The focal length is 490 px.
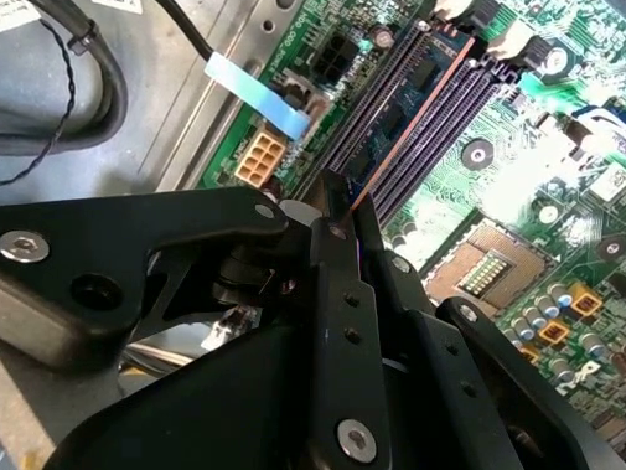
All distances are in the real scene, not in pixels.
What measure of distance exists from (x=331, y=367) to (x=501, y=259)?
0.484 feet

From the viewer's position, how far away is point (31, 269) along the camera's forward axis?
0.066 metres

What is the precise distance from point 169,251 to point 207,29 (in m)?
0.111

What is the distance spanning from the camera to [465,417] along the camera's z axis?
0.243 ft

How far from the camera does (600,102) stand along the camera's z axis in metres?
0.168

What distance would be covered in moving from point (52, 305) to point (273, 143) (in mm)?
107

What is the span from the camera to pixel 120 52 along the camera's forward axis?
0.564 ft

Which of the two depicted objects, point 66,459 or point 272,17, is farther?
point 272,17

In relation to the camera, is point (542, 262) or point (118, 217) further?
point (542, 262)

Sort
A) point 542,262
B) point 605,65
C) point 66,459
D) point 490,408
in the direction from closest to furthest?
point 66,459, point 490,408, point 605,65, point 542,262

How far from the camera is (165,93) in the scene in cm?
17.9

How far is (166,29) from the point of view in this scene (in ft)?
0.552

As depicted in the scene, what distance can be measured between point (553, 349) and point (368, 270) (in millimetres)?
151

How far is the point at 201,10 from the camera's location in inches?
6.50

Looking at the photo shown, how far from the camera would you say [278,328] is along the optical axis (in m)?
0.088

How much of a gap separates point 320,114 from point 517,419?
105 mm

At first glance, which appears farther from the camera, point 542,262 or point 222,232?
point 542,262

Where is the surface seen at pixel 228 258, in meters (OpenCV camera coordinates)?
(-0.018, 0.005, 0.106)

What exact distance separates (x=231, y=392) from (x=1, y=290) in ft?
0.108

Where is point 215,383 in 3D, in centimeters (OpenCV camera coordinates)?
(-1.4, 2.1, 7.1)

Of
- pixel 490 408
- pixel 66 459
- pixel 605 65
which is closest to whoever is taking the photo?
pixel 66 459

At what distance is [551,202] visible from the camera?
7.41 inches

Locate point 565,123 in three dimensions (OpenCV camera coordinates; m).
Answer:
(0.090, -0.040, 0.172)
